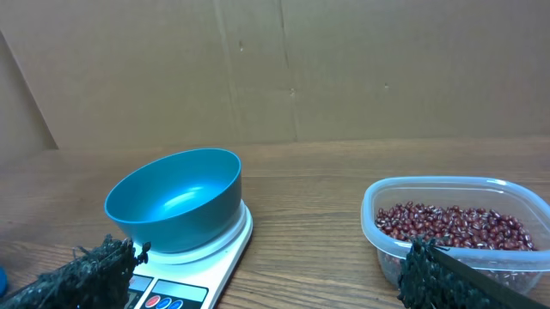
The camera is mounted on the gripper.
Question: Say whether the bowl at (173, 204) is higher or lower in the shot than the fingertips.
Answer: higher

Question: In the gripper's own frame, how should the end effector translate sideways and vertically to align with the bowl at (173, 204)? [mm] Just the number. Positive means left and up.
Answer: 148, -168

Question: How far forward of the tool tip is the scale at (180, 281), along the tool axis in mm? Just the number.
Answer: 146

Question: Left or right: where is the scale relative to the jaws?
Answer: left

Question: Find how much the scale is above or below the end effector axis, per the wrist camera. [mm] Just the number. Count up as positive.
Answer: -184

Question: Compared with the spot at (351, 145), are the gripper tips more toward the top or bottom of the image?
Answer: bottom

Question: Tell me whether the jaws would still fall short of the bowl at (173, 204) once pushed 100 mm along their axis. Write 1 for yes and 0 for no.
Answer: 1

